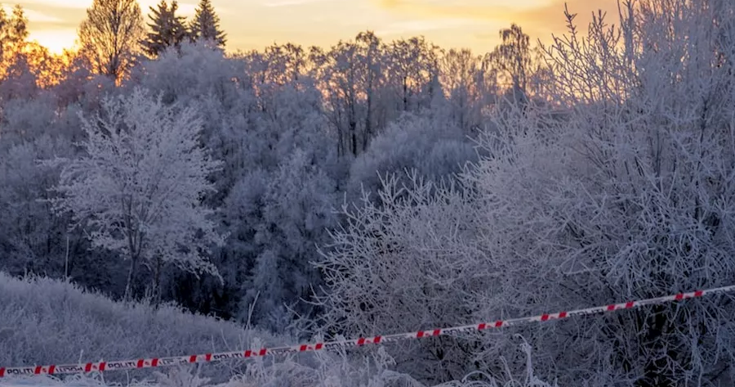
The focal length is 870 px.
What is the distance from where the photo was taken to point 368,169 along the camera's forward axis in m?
42.6

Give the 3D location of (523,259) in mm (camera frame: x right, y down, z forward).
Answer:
(2763, 1170, 15207)

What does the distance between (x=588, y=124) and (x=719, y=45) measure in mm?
2608

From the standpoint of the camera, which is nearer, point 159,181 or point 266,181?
point 159,181

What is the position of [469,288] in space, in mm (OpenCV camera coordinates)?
(2153, 2005, 18290)

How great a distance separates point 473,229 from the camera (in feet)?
66.8

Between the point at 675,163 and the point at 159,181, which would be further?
the point at 159,181

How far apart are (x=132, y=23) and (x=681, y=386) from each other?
45931 millimetres

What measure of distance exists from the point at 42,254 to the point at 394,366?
84.4ft

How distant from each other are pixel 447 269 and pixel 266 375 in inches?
428

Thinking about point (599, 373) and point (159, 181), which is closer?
point (599, 373)

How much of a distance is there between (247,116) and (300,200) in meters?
7.37

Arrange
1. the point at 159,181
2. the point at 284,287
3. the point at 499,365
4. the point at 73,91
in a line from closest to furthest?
the point at 499,365 < the point at 159,181 < the point at 284,287 < the point at 73,91

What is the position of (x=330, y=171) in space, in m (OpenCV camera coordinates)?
(-1.90, -1.14, 45.06)

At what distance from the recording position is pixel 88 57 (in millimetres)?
52044

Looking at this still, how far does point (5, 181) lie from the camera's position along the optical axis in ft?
134

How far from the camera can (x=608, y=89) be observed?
14.4 metres

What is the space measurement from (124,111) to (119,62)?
16.4 meters

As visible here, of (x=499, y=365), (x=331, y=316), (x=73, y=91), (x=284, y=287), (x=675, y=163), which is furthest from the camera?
(x=73, y=91)

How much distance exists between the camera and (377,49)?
59.4 m

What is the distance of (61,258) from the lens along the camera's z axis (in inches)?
1600

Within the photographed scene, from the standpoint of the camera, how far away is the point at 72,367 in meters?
9.27

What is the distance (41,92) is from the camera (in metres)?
49.5
